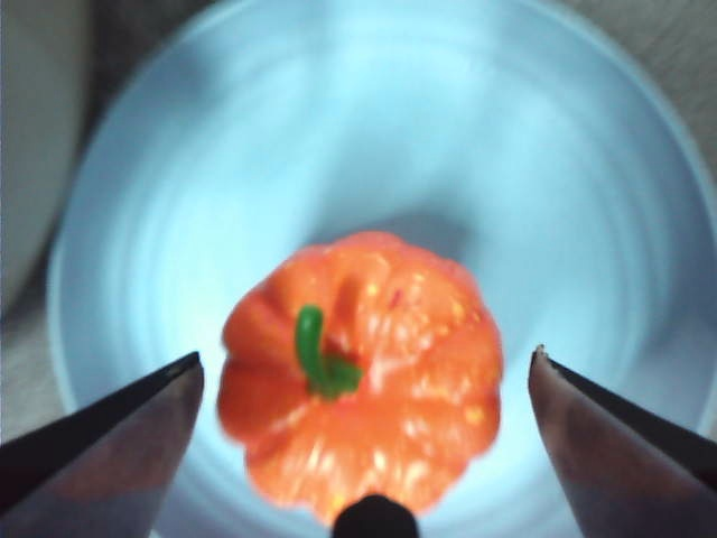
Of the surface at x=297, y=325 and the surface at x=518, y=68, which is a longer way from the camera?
surface at x=518, y=68

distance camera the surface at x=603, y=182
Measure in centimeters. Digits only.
16.2

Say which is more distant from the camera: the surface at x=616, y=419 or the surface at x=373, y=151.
surface at x=373, y=151

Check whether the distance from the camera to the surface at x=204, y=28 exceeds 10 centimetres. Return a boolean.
true

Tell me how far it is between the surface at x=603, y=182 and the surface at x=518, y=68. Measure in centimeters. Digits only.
4.5

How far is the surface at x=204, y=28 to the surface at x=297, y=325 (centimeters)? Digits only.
9.6

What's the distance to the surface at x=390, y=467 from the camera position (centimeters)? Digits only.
12.2

